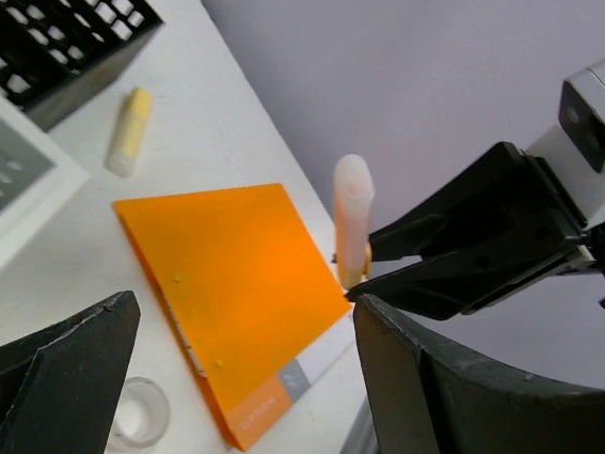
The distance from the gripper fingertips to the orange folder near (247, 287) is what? about 31.2 centimeters
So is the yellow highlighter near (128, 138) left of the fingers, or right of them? left
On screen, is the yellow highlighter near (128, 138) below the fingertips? no
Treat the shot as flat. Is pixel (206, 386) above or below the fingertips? below
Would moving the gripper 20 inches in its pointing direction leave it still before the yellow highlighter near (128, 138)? no
